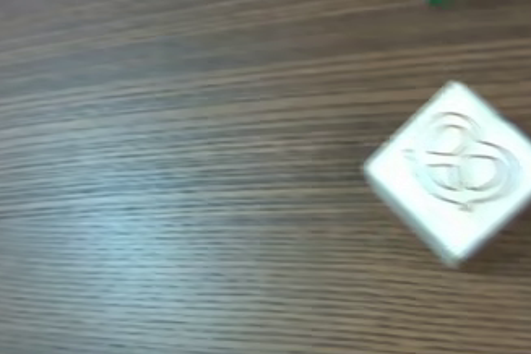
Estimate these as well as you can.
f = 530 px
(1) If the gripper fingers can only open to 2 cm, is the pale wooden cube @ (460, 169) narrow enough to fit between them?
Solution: nope
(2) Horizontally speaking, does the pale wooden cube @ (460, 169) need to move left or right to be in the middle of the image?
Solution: left
